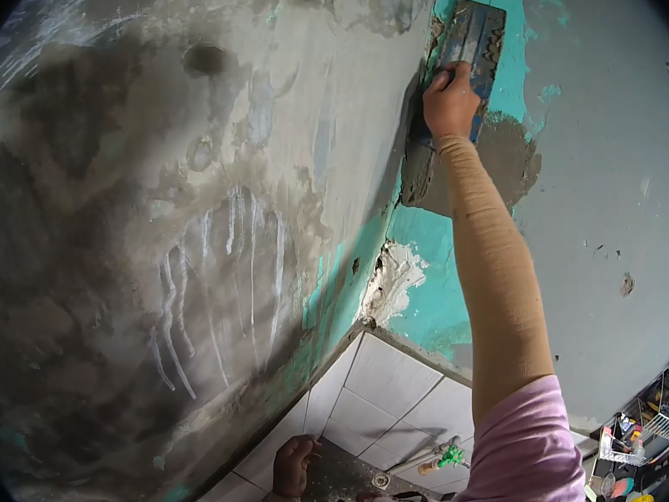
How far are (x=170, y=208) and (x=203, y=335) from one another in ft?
0.373

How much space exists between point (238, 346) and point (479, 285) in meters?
0.254

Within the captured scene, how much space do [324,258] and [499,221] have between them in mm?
218

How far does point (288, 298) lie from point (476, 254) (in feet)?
0.697

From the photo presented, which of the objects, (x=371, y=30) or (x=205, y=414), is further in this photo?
(x=205, y=414)

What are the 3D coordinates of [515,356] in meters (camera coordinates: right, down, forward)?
(0.160, 0.093, 0.177)

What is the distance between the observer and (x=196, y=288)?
6.55 inches

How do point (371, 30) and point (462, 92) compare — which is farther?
point (462, 92)

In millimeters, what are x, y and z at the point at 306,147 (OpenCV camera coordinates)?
(-23, -87, 208)

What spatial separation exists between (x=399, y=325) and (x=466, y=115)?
1.639 feet

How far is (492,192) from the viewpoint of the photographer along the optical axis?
0.263 meters

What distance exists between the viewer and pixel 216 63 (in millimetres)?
103

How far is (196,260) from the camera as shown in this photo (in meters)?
0.158

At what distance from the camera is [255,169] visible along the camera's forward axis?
0.170 m

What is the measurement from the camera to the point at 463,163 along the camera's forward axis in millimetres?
283

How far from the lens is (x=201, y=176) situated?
5.28 inches

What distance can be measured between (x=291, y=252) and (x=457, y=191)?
20.6 centimetres

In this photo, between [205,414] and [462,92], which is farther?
[462,92]

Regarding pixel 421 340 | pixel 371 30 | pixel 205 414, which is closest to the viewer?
pixel 371 30

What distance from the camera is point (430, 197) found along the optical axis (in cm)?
45.0

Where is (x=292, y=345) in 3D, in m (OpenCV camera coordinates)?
(-0.060, 0.137, 0.358)

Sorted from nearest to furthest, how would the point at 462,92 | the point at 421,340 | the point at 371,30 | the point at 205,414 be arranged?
1. the point at 371,30
2. the point at 205,414
3. the point at 462,92
4. the point at 421,340

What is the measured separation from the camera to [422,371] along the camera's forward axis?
0.627 m
